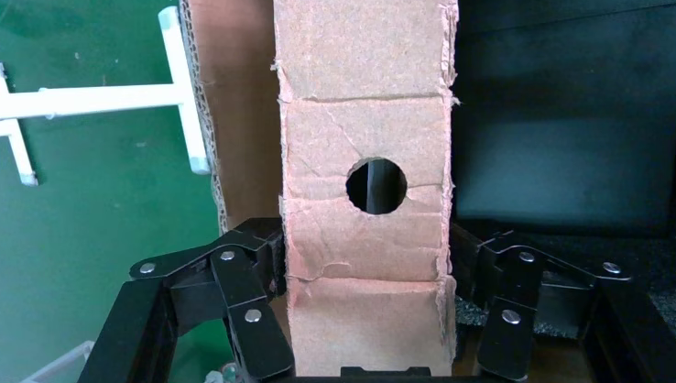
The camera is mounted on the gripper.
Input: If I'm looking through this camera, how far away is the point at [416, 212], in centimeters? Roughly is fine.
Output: 13 centimeters
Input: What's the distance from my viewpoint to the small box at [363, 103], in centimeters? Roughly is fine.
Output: 12 centimeters
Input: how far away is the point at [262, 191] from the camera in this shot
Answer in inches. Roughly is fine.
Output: 7 inches
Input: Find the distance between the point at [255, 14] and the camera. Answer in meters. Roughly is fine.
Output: 0.18 meters
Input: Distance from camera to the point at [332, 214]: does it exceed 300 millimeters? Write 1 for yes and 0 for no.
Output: 0
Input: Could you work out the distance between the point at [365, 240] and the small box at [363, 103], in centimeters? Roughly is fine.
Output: 4 centimeters
